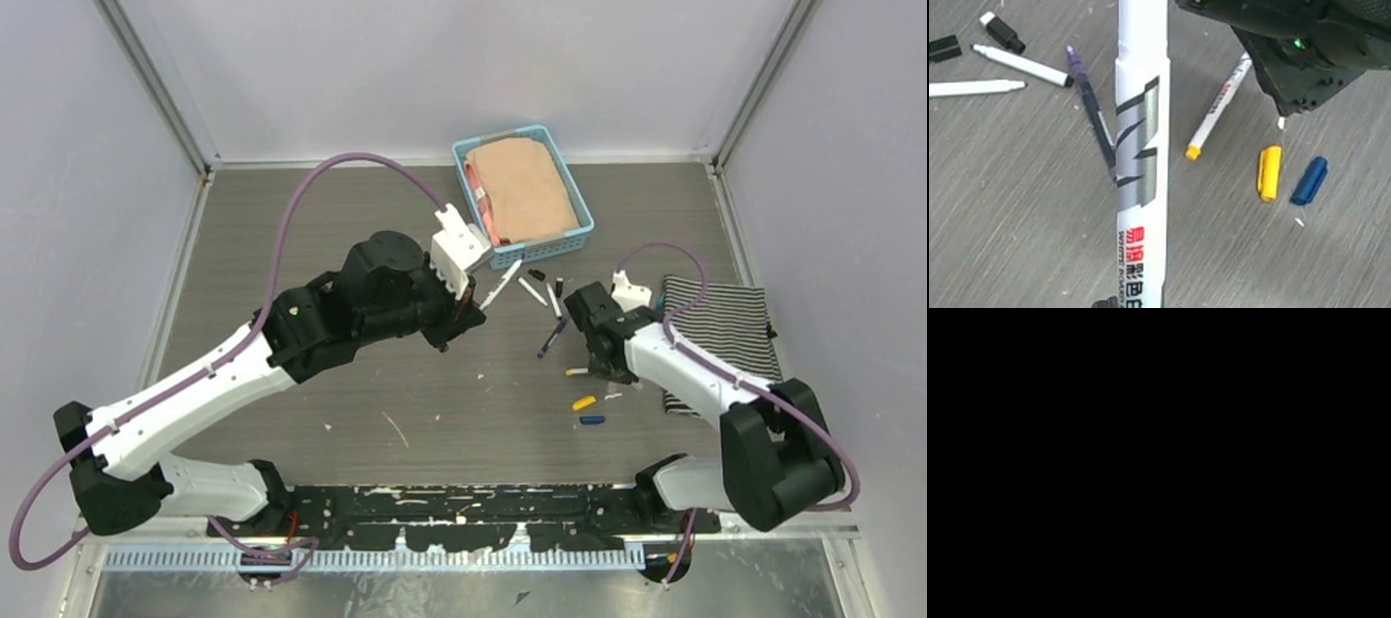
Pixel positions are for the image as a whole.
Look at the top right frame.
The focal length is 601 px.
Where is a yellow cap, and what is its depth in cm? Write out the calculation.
Position in the image: (1267, 170)
Opposite edges: (1266, 201), (1271, 145)
Span in the image = √((1271 - 1266)² + (201 - 145)²) = 56 px
Physical span ≈ 4.4 cm
Depth = focal length × physical span / span in the image = 601 × 4.4 / 56 = 47.2 cm
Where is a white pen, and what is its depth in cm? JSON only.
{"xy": [1142, 181], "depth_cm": 11.6}
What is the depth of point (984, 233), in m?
0.44
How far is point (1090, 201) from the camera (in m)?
0.45
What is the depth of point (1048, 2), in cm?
48.7
